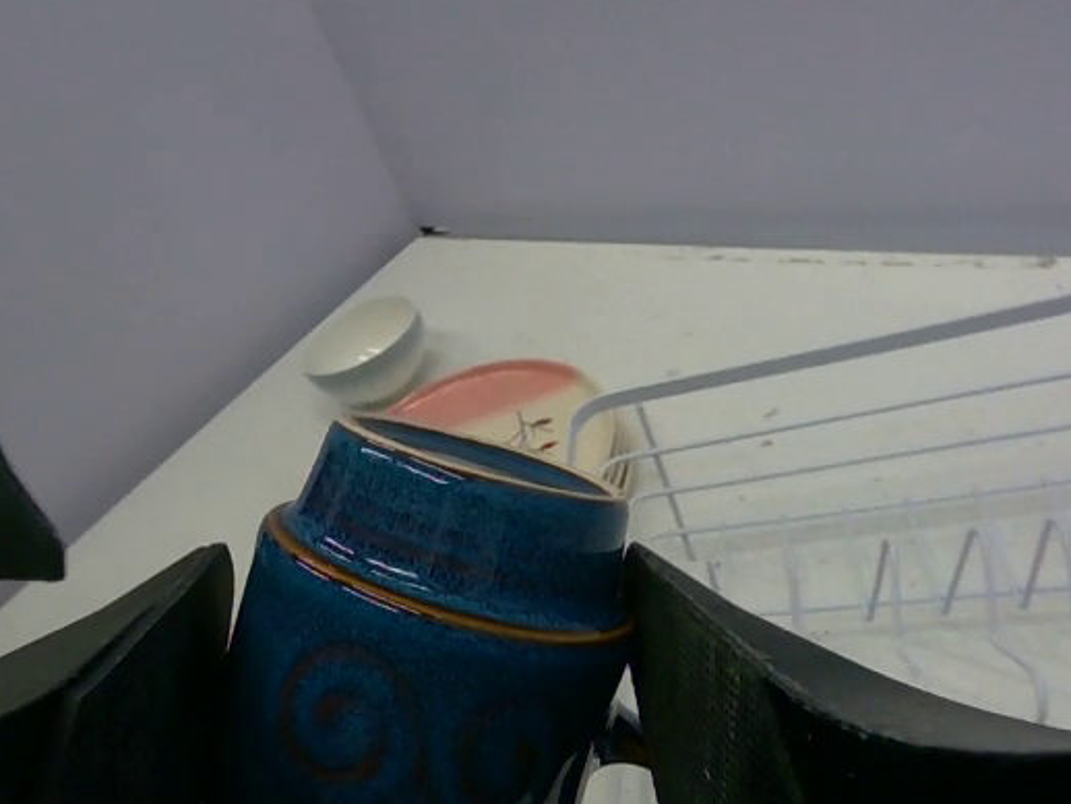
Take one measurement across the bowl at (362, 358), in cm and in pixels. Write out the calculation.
Actual size ~ 10.9 cm
Opposite edges: (329, 394), (415, 308)
Size in the image = sqrt((415 - 329)**2 + (394 - 308)**2) = 122 px
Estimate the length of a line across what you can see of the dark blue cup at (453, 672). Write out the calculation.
Actual size ~ 5.7 cm
Opposite edges: (228, 672), (621, 672)
Size in the image = 621 - 228 = 393 px
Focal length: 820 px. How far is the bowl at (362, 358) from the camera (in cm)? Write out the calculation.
Distance = focal length * actual size / size in the image = 820 * 10.9 / 122 = 73.3 cm
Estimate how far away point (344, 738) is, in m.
0.104
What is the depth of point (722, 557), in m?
0.458
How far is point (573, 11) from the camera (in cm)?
66.6
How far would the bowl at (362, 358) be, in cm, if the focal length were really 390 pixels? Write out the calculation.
Distance = focal length * actual size / size in the image = 390 * 10.9 / 122 = 34.8 cm
